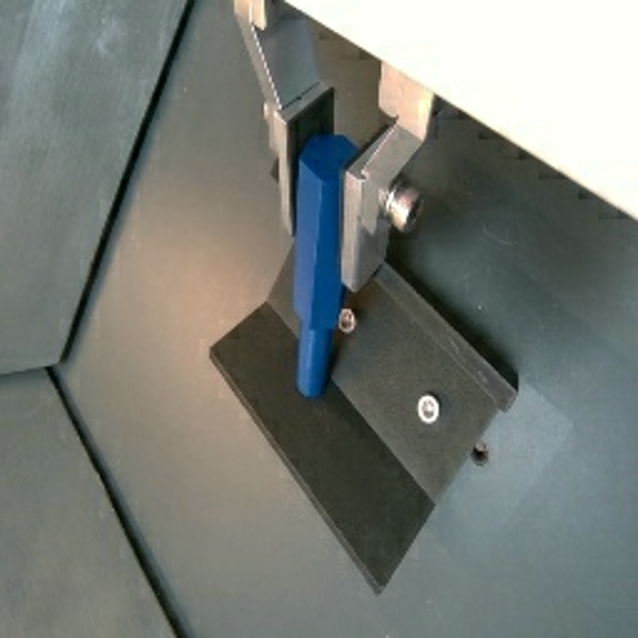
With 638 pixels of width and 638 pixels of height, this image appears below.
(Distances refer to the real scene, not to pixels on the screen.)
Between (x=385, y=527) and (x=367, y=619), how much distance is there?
5.7 centimetres

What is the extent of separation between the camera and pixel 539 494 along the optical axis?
0.165 m

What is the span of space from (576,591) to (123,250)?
1.033ft

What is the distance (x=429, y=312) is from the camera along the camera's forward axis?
0.140 meters

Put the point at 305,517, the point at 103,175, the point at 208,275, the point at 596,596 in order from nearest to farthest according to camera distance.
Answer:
the point at 596,596 → the point at 305,517 → the point at 208,275 → the point at 103,175

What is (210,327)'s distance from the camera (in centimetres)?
25.5

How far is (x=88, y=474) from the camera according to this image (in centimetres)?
30.2

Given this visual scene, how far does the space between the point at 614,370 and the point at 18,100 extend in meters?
0.363

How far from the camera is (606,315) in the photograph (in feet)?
0.507

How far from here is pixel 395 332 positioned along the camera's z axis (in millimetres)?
189

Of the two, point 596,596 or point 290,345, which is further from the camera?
point 290,345

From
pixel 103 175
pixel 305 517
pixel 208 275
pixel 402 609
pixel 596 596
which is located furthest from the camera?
pixel 103 175

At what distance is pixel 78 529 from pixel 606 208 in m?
0.351

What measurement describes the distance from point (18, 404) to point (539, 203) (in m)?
0.390

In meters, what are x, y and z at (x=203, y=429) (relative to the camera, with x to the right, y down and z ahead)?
(-0.072, 0.055, 0.257)

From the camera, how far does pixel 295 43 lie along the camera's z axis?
0.121 meters

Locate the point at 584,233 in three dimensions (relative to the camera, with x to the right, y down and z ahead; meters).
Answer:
(0.112, -0.026, 0.158)

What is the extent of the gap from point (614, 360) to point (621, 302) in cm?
1.7

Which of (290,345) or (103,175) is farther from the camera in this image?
(103,175)

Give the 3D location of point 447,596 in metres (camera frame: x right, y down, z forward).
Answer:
(0.064, 0.099, 0.183)

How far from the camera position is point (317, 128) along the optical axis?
133 millimetres

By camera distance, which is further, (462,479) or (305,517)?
(305,517)

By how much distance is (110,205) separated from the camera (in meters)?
0.293
